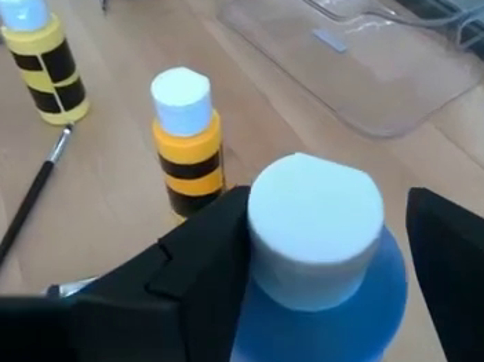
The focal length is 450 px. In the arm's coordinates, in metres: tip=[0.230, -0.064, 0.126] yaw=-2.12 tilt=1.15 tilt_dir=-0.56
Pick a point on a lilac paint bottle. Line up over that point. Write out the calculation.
Lilac paint bottle: pixel (316, 285)
Going straight down, the gripper lands at: (336, 205)
Error right in the image ≈ -0.006 m
Error up in the image ≈ -0.024 m
Image right, in the arm's axes = (cos(yaw), sin(yaw)) = (cos(-2.12), sin(-2.12)) = (-0.522, -0.853)
Image up, in the arm's axes = (-sin(yaw), cos(yaw)) = (0.853, -0.522)
Move = error right · image right + error up · image up = -0.006 · (-0.522, -0.853) + (-0.024) · (0.853, -0.522) = (-0.017, 0.018) m
Goal = tip + move = (0.230, -0.064) + (-0.017, 0.018) = (0.213, -0.046) m
Length of the move = √((-0.017)² + 0.018²) = 0.025 m
Already lined up (within 0.02 m)? 0.025 ≥ 0.02, so no
